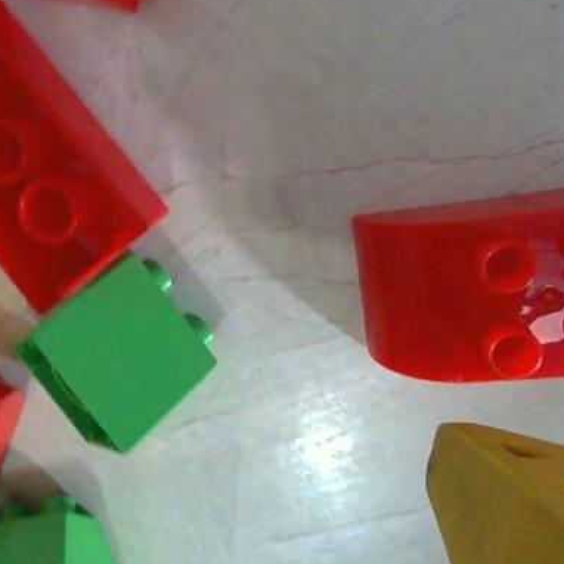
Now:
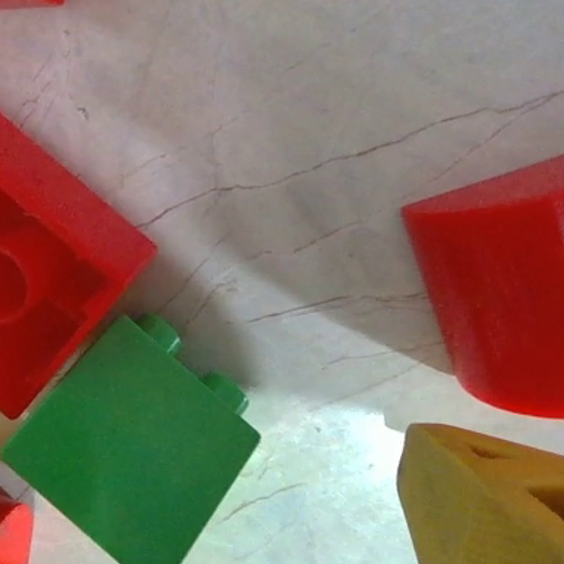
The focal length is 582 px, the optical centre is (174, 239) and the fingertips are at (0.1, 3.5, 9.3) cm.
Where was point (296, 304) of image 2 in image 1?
[263, 273]
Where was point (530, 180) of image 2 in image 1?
[443, 214]
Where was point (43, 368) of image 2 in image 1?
[69, 282]
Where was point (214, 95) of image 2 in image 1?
[234, 106]
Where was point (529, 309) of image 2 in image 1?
[424, 303]
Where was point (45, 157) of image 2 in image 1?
[98, 126]
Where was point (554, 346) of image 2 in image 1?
[435, 331]
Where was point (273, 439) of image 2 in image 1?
[225, 372]
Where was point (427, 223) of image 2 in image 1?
[370, 230]
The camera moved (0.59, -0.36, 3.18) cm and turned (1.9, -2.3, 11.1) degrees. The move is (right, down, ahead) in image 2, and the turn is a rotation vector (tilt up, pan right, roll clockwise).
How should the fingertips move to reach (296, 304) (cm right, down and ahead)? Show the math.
Same point in image 1: (263, 273)
Lens distortion: small
Without the rotation = (263, 273) rotated by (-1.9, 2.3, -11.1) degrees = (294, 272)
Parallax in y = 272 − 304 = -32 px
Pixels from centre = 272 − 239 = 33 px
Depth = (focal length × move down − pixels from centre × move ahead) ÷ parallax = (582 × (-0.36) − 33 × 3.18) ÷ (-32) = (-209.52 − 104.94) ÷ (-32) = -314.46 ÷ (-32) = 9.8 cm
Right of the camera = (x − centre x) × depth ÷ focal length = (296 − 174) × 9.8 ÷ 582 = 2.1 cm
Down from the camera = (y − centre y) × depth ÷ focal length = (304 − 239) × 9.8 ÷ 582 = 1.1 cm
Offset = (right, down, depth) − fingertips = (2.1, 1.1, 9.8) − (0.1, 3.5, 9.3) = (2.0, -2.4, 0.5) cm
If I closed now, would that point be between the fingertips? no
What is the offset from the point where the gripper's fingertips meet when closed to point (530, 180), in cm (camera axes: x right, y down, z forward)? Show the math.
Same point in image 1: (443, 214)
Lens distortion: small
Without the rotation = (443, 214) rotated by (-1.9, 2.3, -11.1) degrees = (463, 178)
Parallax in x = 463 − 530 = -67 px
Pixels from centre = 463 − 174 = 289 px
Depth = (focal length × move right − pixels from centre × move ahead) ÷ parallax = (582 × 0.59 − 289 × 3.18) ÷ (-67) = (343.38 − 919.02) ÷ (-67) = -575.64 ÷ (-67) = 8.6 cm
Right of the camera = (x − centre x) × depth ÷ focal length = (530 − 174) × 8.6 ÷ 582 = 5.3 cm
Down from the camera = (y − centre y) × depth ÷ focal length = (180 − 239) × 8.6 ÷ 582 = -0.9 cm
Offset = (right, down, depth) − fingertips = (5.3, -0.9, 8.6) − (0.1, 3.5, 9.3) = (5.2, -4.4, -0.7) cm
If I closed now, would that point be between the fingertips? no
